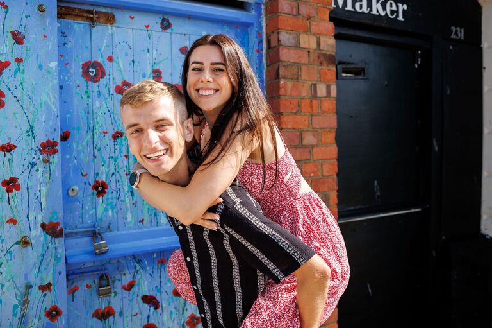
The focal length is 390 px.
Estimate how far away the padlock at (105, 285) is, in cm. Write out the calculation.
Edges: (102, 273), (105, 296)
Actual span ≈ 13.6 cm
Apparent span = √((105 − 102)² + (296 − 273)²) = 23 px
Depth = focal length × actual span / apparent span = 390 × 13.6 / 23 = 230.6 cm
